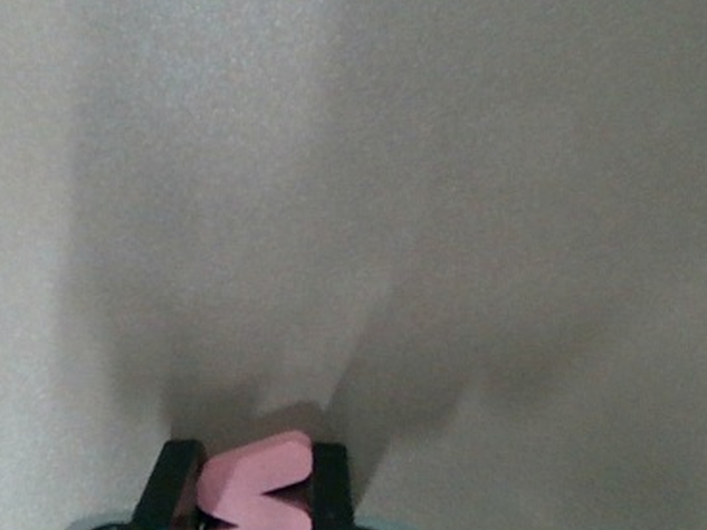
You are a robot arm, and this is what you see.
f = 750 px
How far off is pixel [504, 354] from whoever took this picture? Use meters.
0.159 m
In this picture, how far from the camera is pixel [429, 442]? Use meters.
0.160 m
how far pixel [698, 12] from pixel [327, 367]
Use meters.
0.104 m
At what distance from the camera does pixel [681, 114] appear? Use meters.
0.154 m
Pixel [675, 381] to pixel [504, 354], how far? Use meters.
0.036 m
